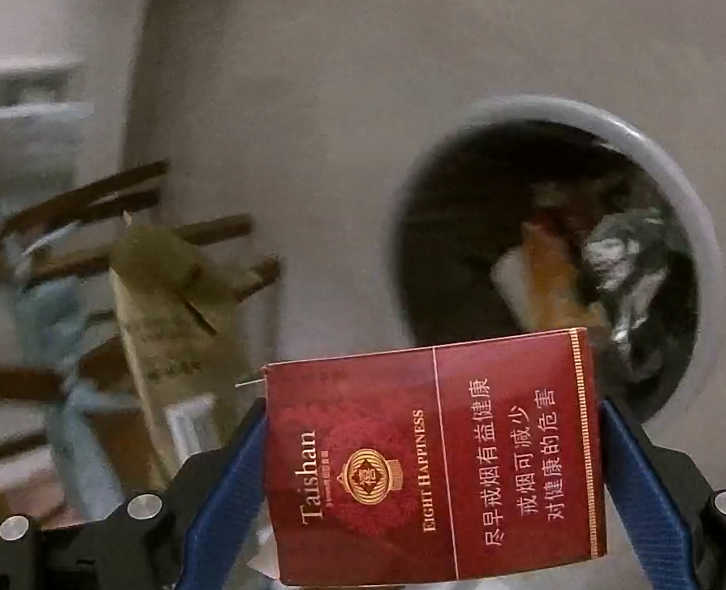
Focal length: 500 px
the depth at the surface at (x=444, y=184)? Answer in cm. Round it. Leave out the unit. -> 35
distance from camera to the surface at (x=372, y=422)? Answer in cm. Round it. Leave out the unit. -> 10
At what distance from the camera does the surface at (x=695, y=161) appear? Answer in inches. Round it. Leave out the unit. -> 16
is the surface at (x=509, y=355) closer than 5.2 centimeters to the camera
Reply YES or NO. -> NO
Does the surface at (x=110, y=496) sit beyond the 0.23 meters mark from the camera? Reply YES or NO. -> YES
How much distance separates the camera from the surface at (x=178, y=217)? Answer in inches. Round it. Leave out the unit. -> 46
